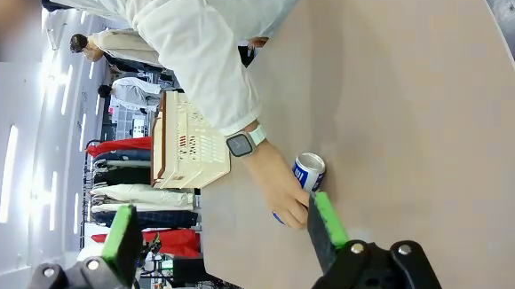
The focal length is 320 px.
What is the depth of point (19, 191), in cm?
335.0
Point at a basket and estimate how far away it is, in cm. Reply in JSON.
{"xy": [185, 144], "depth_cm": 92.1}
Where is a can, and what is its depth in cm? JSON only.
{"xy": [308, 171], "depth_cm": 48.1}
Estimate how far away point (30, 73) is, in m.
3.807
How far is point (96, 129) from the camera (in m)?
5.818
